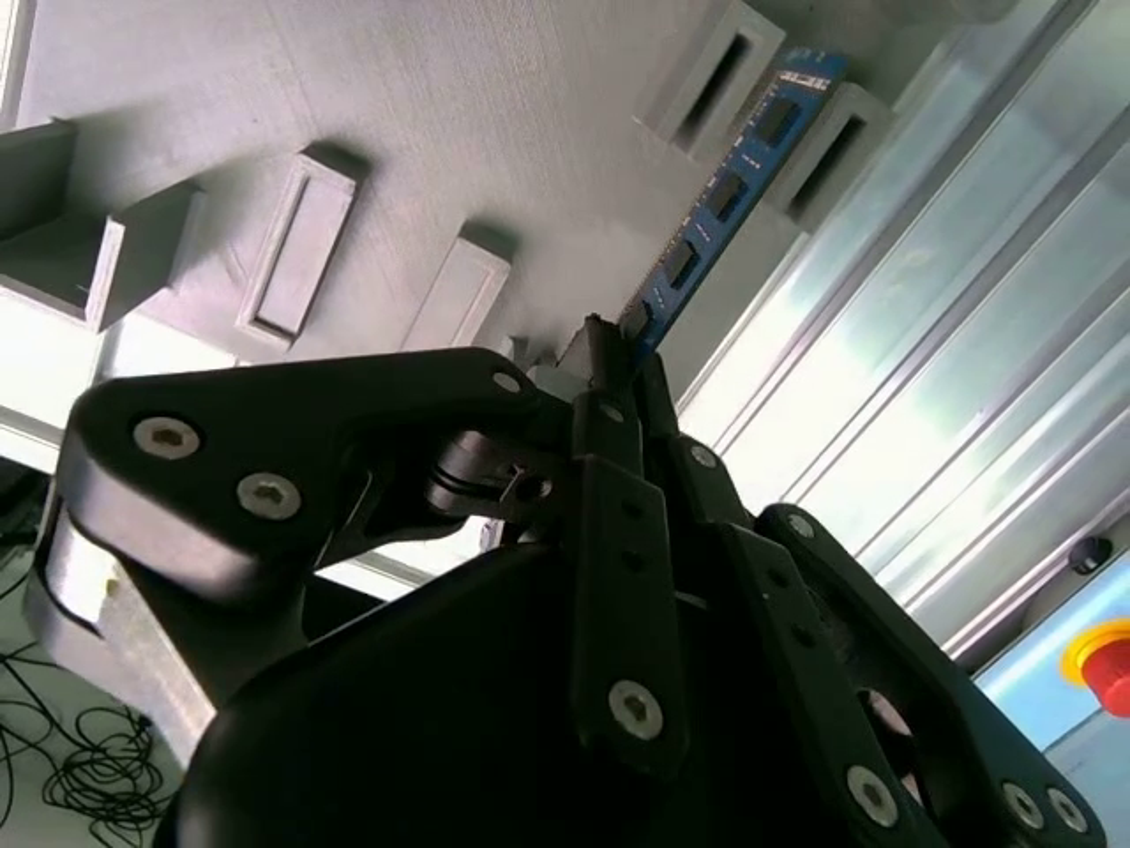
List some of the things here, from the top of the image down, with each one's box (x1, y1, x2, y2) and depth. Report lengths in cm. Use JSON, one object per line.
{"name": "gray open box", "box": [0, 122, 198, 332], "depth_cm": 18.9}
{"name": "gray open box", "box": [237, 145, 367, 350], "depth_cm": 19.3}
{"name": "black knob", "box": [1068, 537, 1114, 576], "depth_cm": 26.9}
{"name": "black cable", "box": [0, 641, 170, 848], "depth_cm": 146.3}

